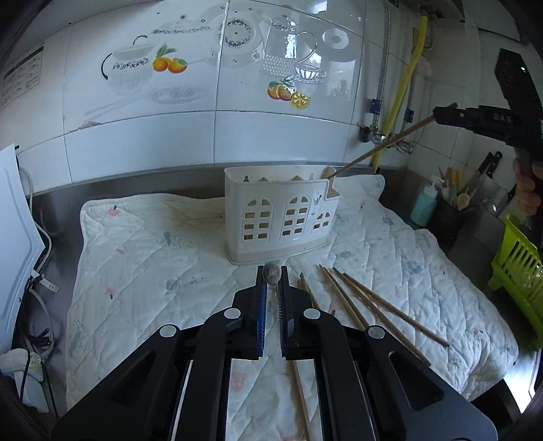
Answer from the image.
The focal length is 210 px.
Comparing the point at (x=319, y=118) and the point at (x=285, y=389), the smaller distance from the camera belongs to the point at (x=285, y=389).
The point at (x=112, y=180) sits 31.3 cm from the camera.
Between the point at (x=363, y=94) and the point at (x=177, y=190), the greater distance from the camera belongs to the point at (x=363, y=94).
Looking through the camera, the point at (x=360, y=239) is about 43.1 cm away.
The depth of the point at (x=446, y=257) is 40.1 cm.
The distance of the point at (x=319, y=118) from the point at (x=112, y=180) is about 46.4 cm.
